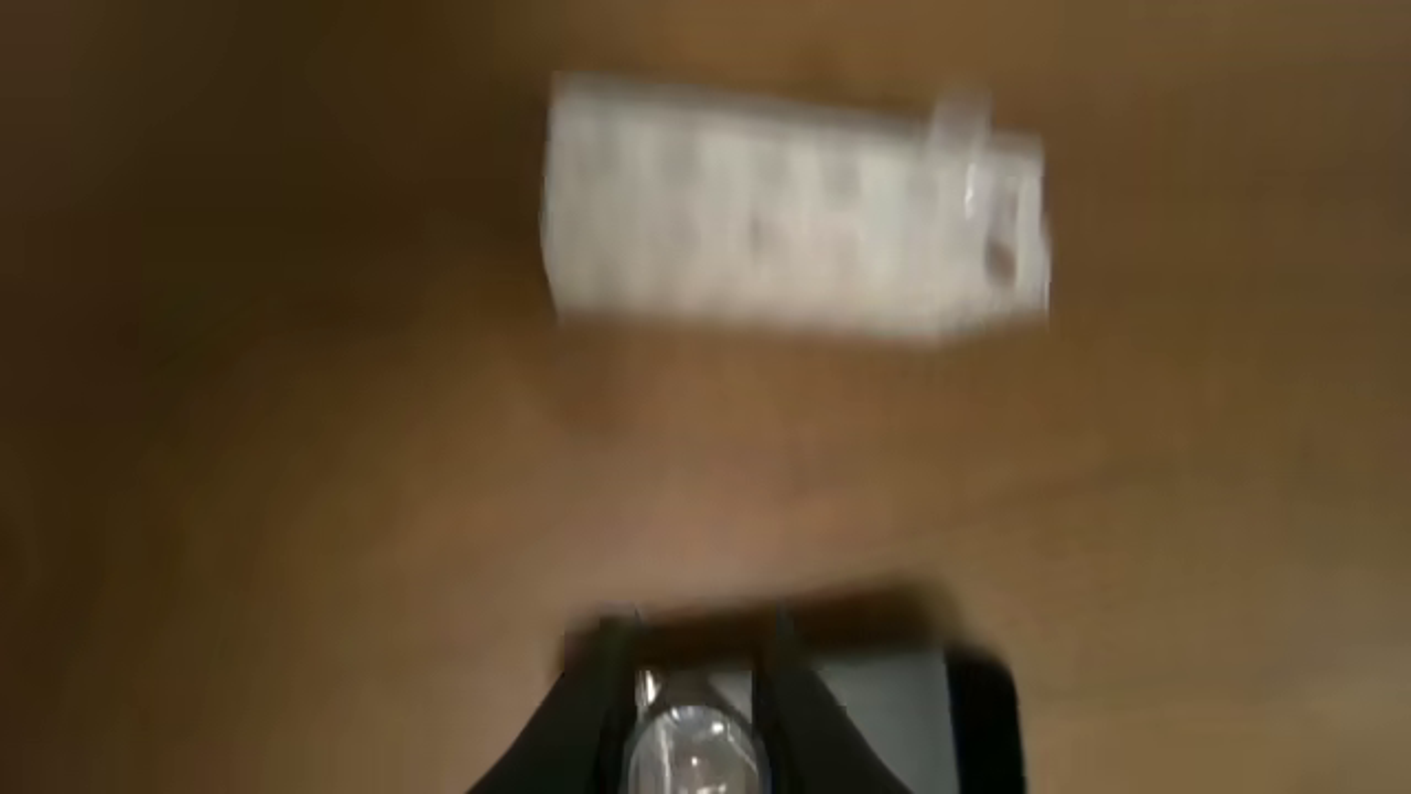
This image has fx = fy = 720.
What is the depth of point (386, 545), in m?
0.30
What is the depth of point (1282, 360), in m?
0.38
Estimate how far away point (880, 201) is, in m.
0.25
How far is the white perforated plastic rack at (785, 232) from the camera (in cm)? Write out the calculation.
True span ≈ 18.1 cm
Edges: (544, 195), (1045, 222)
Apparent span = √((1045 - 544)² + (222 - 195)²) = 502 px
Distance = focal length · true span / apparent span = 720 · 18.1 / 502 = 26.0 cm
